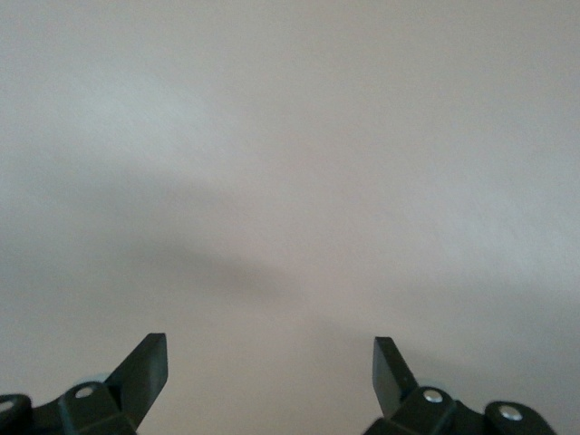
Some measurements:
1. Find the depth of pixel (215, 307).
33.5cm.
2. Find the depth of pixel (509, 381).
31.4cm.
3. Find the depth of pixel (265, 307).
33.0cm.
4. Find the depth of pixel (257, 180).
32.6cm.
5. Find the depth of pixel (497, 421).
9.3cm.
